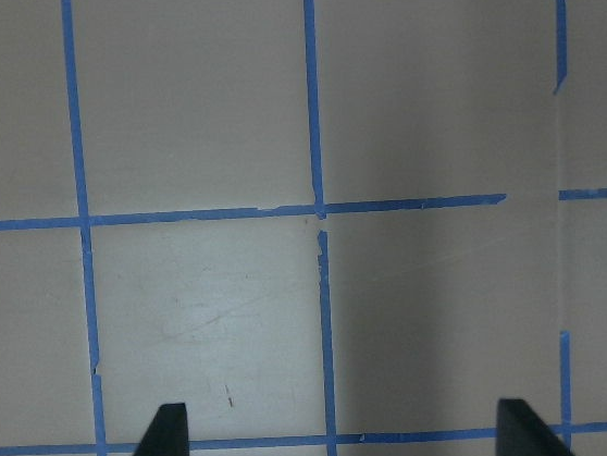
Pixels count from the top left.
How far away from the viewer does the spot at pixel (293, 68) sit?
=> about 19.5 in
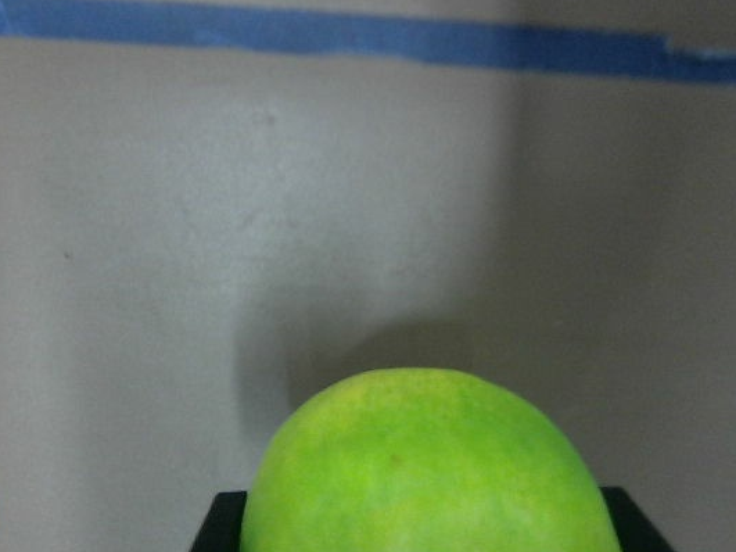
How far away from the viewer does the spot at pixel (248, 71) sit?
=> about 6.1 in
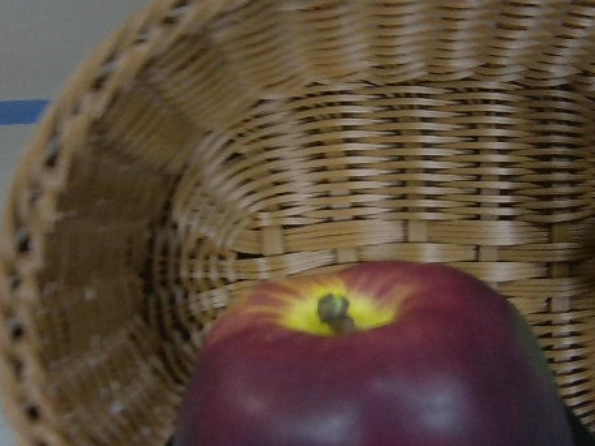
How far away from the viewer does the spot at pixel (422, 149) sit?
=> about 9.2 in
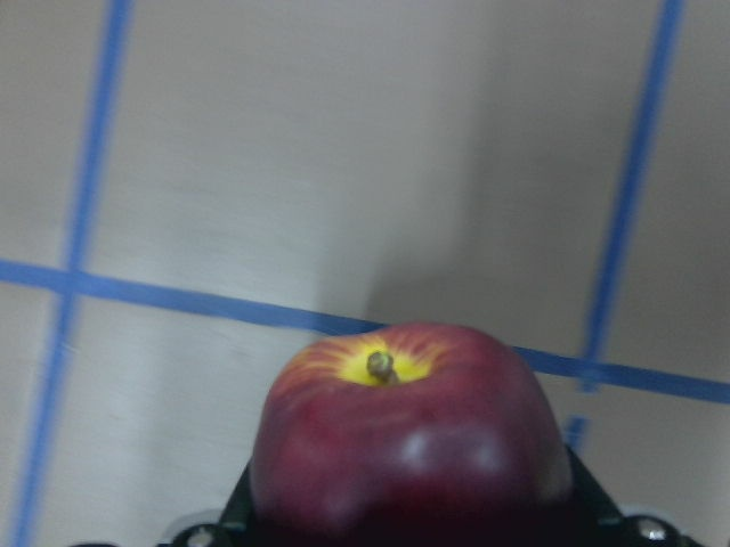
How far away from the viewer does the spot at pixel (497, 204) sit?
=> about 9.4 in
